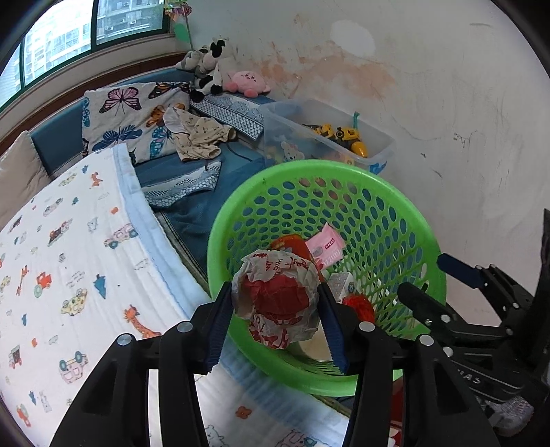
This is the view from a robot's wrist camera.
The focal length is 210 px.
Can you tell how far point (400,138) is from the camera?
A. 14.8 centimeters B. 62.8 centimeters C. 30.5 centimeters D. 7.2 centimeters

B. 62.8 centimeters

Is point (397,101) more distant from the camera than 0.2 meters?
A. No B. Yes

B. Yes

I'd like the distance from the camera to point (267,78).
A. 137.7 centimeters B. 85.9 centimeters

B. 85.9 centimeters

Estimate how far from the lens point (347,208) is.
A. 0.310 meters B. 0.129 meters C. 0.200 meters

A. 0.310 meters

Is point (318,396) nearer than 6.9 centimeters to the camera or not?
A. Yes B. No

B. No

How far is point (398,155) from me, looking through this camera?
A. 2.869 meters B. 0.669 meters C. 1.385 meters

B. 0.669 meters

